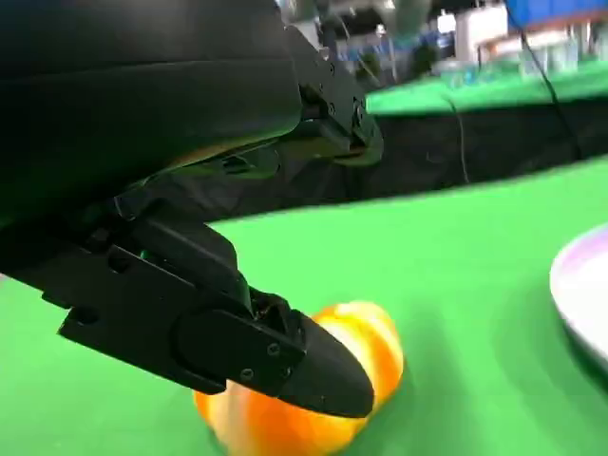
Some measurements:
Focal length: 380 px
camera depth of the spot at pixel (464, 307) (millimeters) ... 249
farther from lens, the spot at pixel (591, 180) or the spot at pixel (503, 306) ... spot at pixel (591, 180)
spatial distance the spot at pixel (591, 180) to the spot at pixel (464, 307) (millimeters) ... 299
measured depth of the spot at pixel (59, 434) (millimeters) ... 216
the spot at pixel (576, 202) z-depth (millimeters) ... 370
